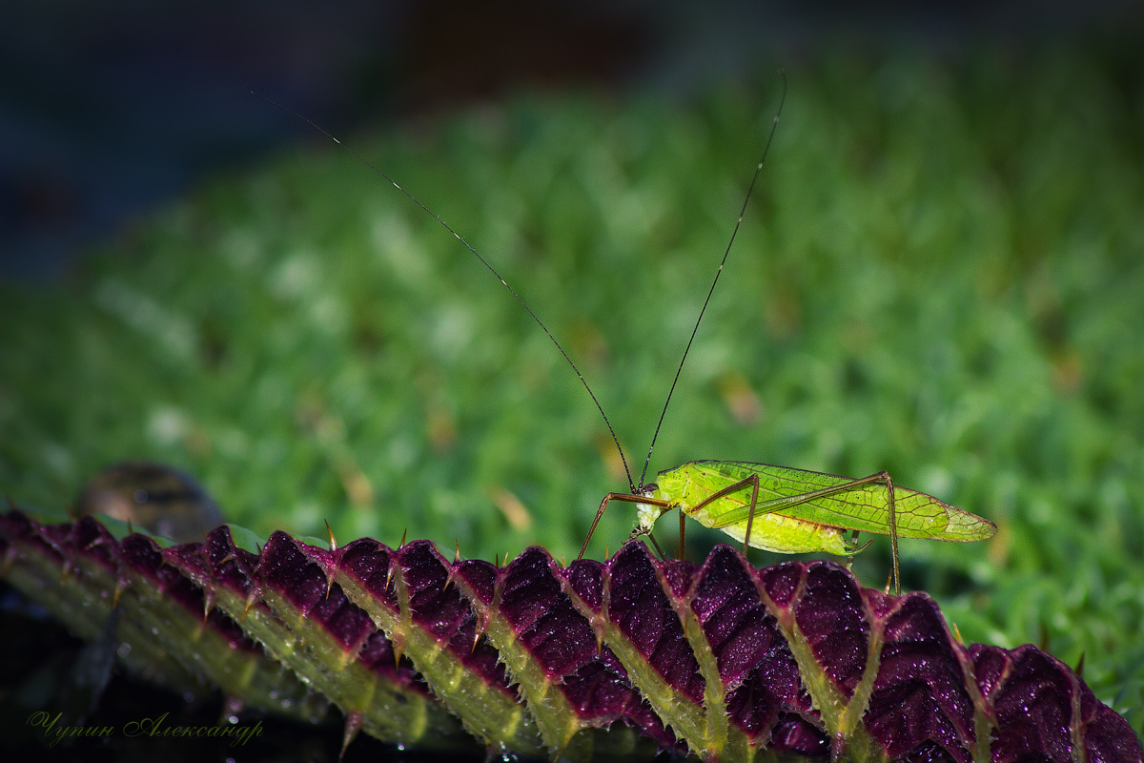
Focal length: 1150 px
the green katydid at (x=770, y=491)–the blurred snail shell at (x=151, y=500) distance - 5.3 centimeters
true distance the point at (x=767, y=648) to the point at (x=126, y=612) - 4.4 centimeters
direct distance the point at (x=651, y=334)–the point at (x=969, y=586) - 5.2 centimeters
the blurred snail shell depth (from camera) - 10.0 centimeters
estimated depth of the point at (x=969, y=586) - 10.1 centimeters
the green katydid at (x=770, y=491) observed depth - 9.4 centimeters
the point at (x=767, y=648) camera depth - 6.9 centimeters
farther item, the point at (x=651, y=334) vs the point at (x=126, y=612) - the point at (x=651, y=334)
